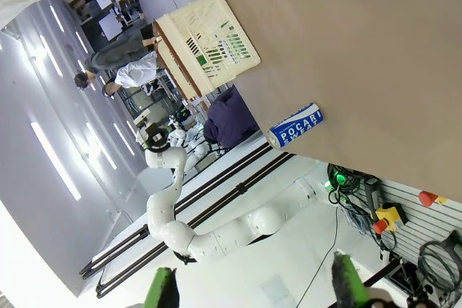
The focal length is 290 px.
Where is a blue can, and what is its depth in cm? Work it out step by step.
Location: (293, 126)
Opposite edges: (289, 117), (301, 135)
Size in the image = √((301 - 289)² + (135 - 117)²) = 22 px
Real size ≈ 5.1 cm
Distance = focal length × real size / size in the image = 290 × 5.1 / 22 = 67.2 cm
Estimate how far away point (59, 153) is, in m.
3.154
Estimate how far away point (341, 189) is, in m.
1.039
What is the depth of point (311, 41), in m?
0.523
